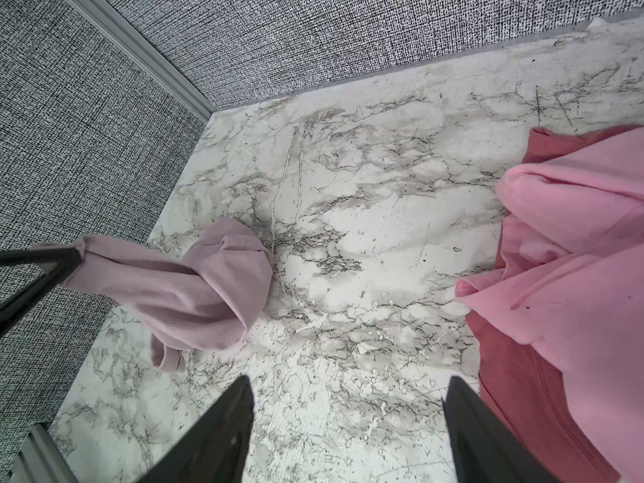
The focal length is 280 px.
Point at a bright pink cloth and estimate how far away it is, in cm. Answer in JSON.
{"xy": [624, 287], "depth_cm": 14.6}
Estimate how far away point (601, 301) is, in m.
0.154
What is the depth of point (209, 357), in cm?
39.8
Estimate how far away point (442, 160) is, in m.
0.349
